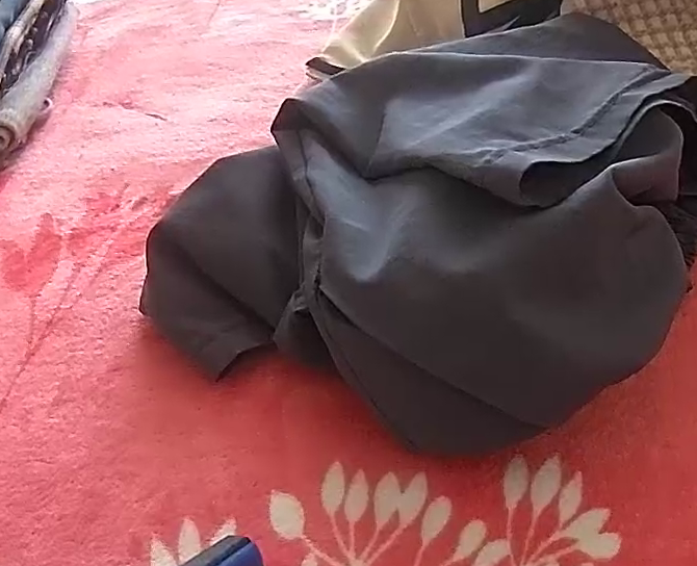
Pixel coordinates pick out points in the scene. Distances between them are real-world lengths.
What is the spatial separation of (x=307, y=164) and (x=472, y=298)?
0.433 feet

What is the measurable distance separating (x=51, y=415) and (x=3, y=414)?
0.031 meters

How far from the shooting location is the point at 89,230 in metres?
0.493

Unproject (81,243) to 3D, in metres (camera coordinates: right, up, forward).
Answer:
(-0.173, 0.028, 0.482)

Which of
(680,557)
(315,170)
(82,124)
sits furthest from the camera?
(82,124)

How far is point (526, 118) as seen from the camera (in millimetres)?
337

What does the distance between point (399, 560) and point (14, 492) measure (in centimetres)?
19.1

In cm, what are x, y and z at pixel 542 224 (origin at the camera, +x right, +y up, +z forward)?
(7.2, 2.3, 28.4)

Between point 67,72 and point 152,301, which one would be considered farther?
point 67,72

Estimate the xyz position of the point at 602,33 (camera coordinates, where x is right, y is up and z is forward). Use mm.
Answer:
(142, 149, 422)

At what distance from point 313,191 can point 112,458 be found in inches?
6.13

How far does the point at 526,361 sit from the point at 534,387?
0.038ft

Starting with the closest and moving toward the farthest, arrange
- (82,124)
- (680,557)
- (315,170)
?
1. (680,557)
2. (315,170)
3. (82,124)

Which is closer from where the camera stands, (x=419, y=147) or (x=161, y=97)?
(x=419, y=147)

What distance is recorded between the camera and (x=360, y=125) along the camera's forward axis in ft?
1.240

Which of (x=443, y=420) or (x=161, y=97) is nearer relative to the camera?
(x=443, y=420)

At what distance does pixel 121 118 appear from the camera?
599 millimetres

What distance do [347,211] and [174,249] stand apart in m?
0.097

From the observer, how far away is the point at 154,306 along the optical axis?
37.7 centimetres

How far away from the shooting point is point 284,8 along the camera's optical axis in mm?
716

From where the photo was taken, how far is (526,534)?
292mm

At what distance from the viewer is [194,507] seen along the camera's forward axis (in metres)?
0.324

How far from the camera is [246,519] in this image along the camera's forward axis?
1.035 ft
